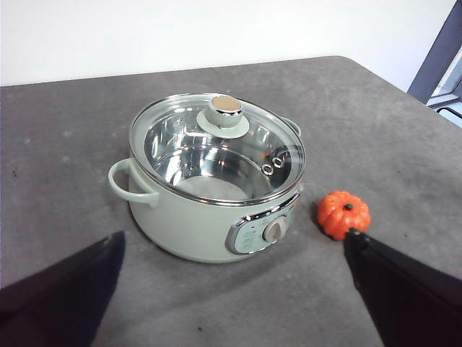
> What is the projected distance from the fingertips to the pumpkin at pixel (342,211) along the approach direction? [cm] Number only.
34.0
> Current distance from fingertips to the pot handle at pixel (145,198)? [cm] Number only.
26.4
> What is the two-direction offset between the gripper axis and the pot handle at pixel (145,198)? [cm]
left: 10.4 / down: 8.6
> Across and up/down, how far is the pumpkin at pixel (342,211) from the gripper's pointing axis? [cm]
right: 16.4 / down: 16.0
